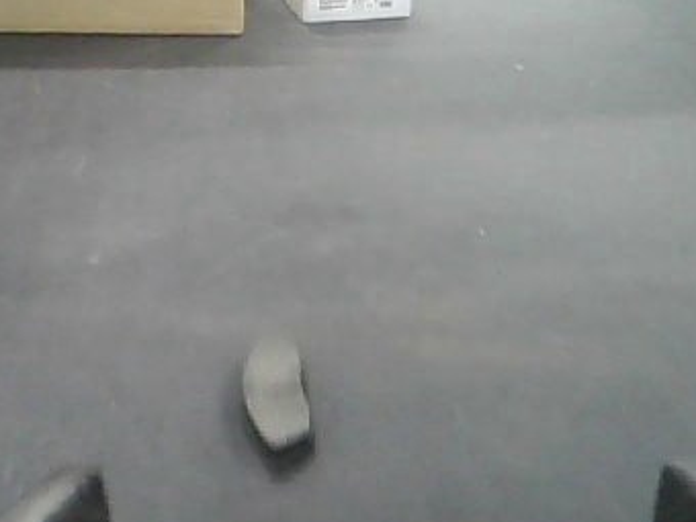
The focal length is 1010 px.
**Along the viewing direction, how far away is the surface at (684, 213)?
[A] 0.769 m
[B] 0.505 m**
[A]

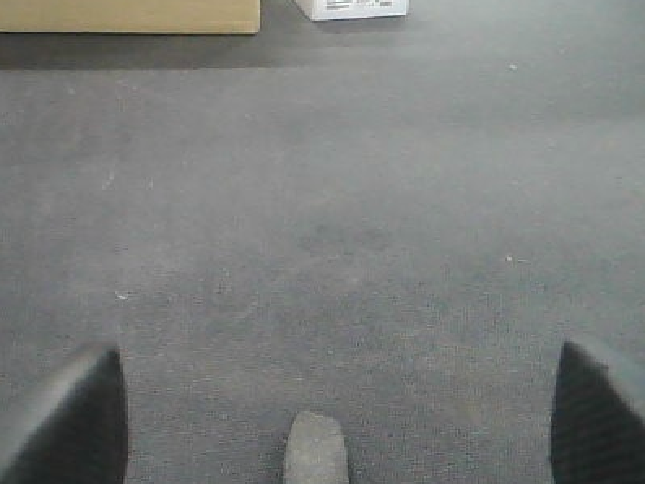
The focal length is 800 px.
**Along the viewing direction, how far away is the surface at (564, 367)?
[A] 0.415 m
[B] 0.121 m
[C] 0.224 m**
[B]

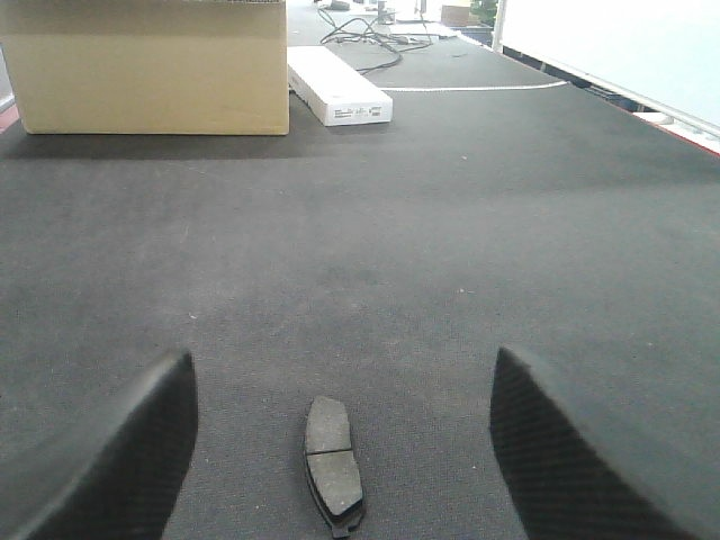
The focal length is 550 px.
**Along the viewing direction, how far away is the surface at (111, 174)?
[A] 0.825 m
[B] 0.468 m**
[A]

